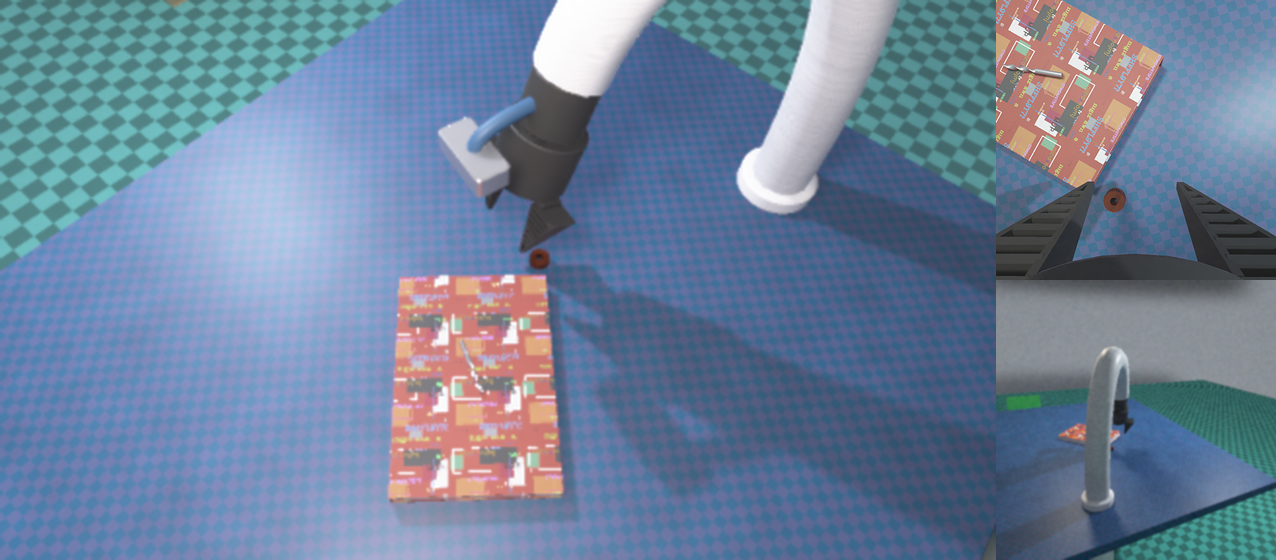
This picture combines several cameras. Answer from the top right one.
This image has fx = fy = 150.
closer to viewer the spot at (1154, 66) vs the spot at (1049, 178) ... the spot at (1154, 66)
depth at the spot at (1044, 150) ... 15.6 cm
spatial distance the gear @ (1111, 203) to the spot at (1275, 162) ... 18.1 cm
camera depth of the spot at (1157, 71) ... 16.9 cm
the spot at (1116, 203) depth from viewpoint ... 16.8 cm
